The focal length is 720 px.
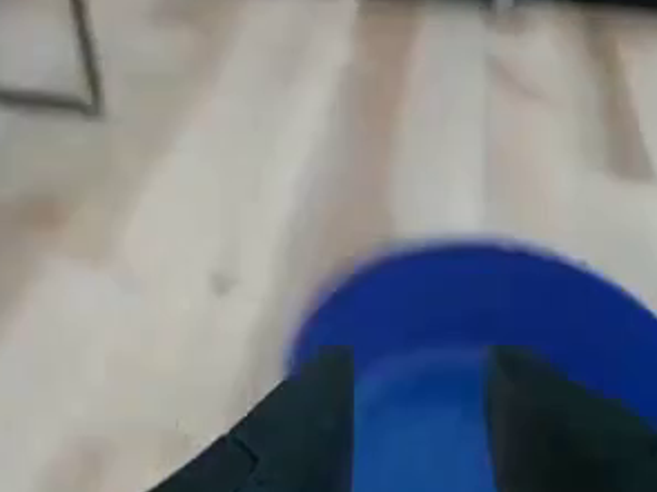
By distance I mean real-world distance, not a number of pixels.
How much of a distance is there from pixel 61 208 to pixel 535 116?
259 mm

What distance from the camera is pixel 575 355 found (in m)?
0.252

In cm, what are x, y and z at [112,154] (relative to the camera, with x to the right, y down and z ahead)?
(-10.9, -4.6, 37.1)

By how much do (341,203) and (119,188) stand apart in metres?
0.107

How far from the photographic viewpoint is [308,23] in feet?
1.622

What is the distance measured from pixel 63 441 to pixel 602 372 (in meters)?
0.184

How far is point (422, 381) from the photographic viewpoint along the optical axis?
10.31 inches

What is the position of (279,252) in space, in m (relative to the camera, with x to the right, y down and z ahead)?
(-0.021, 0.003, 0.318)

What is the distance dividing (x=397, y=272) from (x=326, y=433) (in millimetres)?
174

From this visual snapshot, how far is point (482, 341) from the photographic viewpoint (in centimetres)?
26.8

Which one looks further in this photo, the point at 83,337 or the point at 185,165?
the point at 185,165

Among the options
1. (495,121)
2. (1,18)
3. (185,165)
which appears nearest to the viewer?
(185,165)

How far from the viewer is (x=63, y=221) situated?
1.084 feet

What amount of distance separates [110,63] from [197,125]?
0.303 feet

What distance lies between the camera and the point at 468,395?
25.9 cm

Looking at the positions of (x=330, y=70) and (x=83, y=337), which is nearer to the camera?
(x=83, y=337)

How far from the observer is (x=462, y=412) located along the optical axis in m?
0.253

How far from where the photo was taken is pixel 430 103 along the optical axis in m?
0.419

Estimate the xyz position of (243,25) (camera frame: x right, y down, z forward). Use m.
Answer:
(-0.056, -0.148, 0.488)

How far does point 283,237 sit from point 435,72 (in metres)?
0.182

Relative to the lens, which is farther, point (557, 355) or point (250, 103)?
point (250, 103)

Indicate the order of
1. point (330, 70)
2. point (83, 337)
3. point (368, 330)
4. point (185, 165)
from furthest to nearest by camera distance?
1. point (330, 70)
2. point (185, 165)
3. point (83, 337)
4. point (368, 330)

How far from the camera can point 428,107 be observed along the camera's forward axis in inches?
16.32
